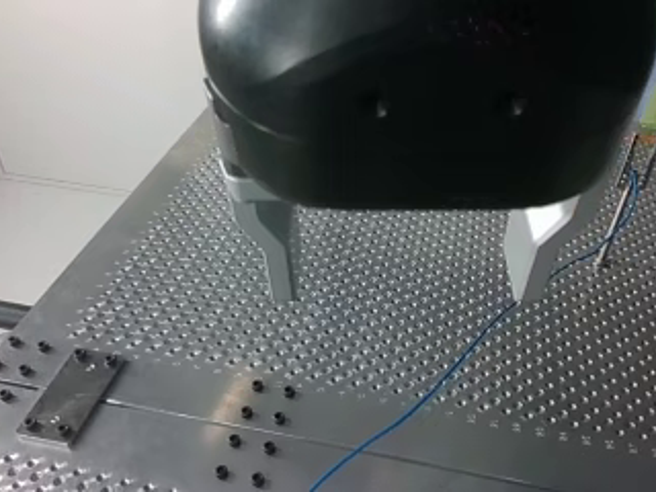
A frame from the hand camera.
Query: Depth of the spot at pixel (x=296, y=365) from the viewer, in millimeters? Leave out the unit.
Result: 597
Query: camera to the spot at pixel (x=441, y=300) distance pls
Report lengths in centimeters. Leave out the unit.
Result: 67.5
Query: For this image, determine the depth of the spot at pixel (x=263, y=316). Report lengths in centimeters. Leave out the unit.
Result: 65.1
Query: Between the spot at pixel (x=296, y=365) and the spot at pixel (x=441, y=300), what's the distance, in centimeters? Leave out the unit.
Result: 18.2
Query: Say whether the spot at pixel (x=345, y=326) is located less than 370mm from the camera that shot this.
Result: No.
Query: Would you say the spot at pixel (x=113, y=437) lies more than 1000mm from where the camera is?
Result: No.
